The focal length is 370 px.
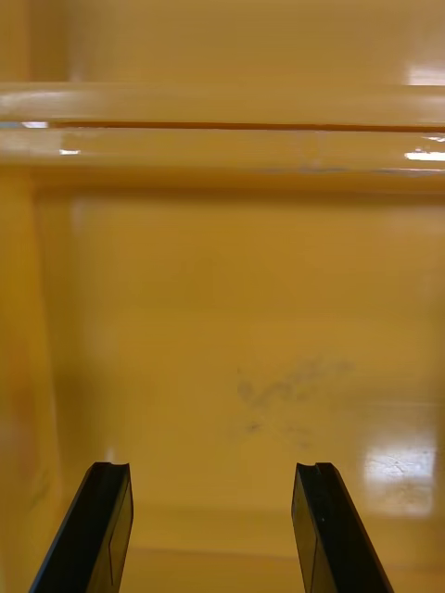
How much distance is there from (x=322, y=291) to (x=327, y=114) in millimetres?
108

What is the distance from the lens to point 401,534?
0.857 feet

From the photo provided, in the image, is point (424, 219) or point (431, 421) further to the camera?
point (431, 421)

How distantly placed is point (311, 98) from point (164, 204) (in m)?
0.103

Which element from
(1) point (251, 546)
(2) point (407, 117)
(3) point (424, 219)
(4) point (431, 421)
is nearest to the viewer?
(2) point (407, 117)

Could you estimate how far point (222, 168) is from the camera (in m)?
0.155

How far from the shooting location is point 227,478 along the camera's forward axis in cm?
25.7

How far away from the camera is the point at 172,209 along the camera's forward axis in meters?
0.218

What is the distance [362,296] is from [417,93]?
0.379 feet

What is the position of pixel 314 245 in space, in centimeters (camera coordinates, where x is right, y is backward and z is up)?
(6.0, -21.9, 3.1)

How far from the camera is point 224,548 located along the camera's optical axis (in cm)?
26.9

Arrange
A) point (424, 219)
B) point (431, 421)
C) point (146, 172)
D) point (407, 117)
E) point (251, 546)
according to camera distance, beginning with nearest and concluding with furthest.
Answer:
point (407, 117) < point (146, 172) < point (424, 219) < point (431, 421) < point (251, 546)

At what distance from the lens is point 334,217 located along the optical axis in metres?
0.215

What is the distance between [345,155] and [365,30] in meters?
0.100

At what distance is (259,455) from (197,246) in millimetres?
149

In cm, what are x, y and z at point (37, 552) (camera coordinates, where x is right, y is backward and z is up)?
(-11.9, -24.3, -17.2)

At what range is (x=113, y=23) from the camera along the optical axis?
0.197 metres

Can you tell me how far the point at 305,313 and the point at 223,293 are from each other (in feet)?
0.172

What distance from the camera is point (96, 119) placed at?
149 mm

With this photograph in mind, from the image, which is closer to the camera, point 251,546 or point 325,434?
point 325,434

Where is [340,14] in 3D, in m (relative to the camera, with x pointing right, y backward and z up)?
(0.067, -0.191, 0.149)

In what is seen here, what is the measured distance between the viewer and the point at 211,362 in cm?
23.9

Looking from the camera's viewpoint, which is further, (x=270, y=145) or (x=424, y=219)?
(x=424, y=219)
